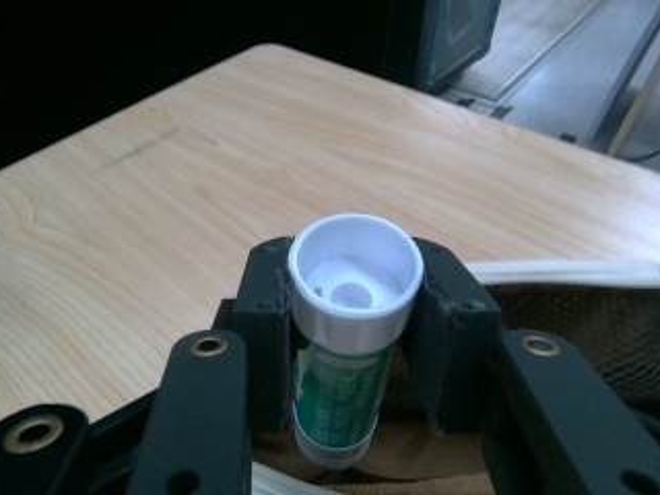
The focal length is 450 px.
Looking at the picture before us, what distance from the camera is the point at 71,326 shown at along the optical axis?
0.892ft

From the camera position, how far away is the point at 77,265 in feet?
1.007

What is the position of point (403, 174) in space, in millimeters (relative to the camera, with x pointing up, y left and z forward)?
(61, -60, 376)

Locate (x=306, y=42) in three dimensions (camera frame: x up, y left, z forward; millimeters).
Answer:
(664, 78, 1444)

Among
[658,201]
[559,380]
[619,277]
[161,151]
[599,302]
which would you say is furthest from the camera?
[161,151]

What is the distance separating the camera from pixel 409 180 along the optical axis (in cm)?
37.0

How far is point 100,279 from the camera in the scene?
11.75 inches

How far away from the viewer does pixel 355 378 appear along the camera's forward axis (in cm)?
9.4

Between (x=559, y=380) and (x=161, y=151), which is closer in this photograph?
(x=559, y=380)

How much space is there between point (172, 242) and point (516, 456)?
293 mm

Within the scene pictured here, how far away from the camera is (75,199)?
35.5 centimetres

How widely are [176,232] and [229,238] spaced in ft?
0.138

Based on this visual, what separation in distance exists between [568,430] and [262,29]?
1.422 metres

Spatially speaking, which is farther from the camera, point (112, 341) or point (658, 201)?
point (658, 201)

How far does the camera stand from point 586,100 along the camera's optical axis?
1.716 m

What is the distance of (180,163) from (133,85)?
30.21 inches

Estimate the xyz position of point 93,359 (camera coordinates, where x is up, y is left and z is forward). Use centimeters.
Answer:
(-6.6, 13.9, 25.7)

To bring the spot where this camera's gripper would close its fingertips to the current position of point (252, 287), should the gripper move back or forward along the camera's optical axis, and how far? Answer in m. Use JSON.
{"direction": "back", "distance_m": 0.031}

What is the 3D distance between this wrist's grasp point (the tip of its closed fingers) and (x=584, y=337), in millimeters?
123

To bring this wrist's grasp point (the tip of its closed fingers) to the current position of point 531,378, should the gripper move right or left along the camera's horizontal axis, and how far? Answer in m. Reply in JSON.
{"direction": "right", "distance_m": 0.024}

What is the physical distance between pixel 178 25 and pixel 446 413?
1.185 m

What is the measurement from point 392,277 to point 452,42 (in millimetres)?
1749

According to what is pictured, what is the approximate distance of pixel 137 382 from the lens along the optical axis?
0.247 m

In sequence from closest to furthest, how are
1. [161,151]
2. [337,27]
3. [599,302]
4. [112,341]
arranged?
[599,302]
[112,341]
[161,151]
[337,27]

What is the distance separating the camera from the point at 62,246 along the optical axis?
320 millimetres

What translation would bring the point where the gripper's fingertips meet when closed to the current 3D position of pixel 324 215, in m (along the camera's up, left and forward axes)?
(0.031, 0.008, 0.229)

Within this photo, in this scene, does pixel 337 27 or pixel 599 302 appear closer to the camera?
pixel 599 302
